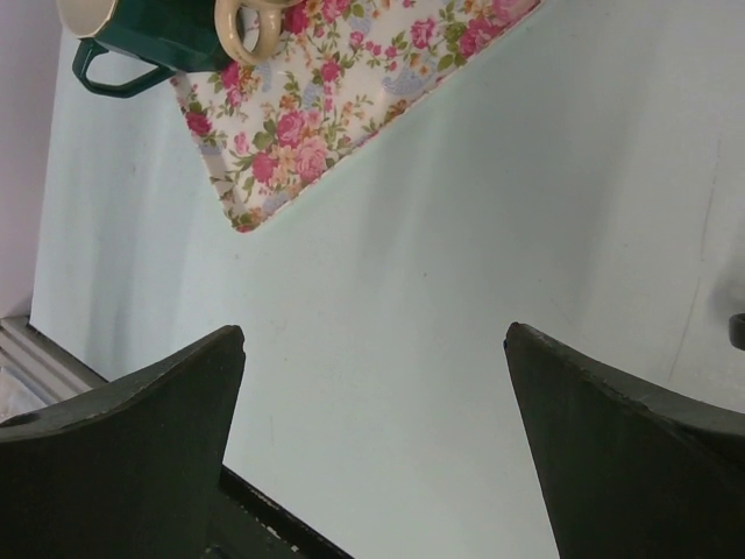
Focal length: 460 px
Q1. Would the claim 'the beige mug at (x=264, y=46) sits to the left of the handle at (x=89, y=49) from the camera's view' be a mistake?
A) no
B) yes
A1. B) yes

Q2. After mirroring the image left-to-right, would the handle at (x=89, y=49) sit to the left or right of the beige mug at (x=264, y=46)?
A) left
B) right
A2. B) right

